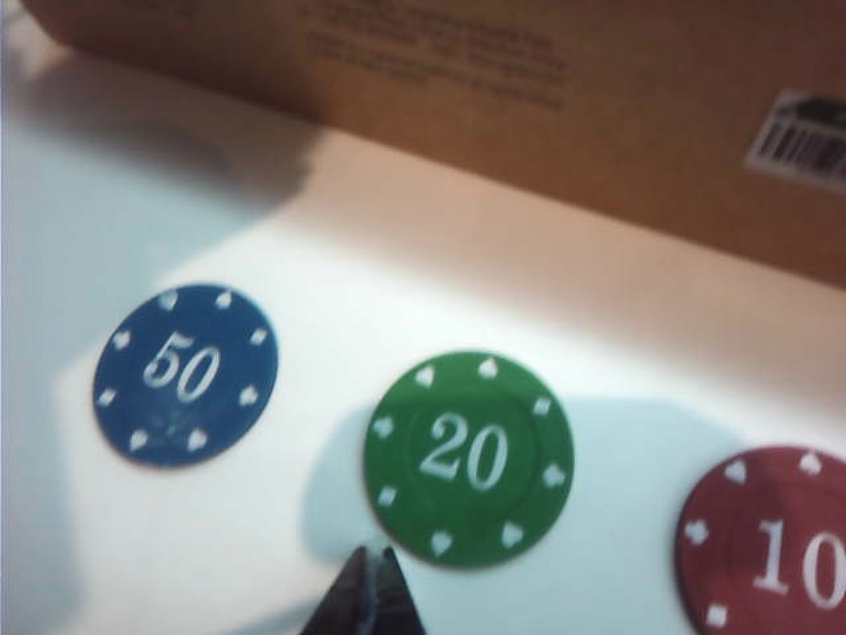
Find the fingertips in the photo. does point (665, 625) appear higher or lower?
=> lower
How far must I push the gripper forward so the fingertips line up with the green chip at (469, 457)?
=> about 2 centimetres
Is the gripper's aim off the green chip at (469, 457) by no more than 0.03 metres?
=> yes
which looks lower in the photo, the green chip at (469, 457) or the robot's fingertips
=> the robot's fingertips
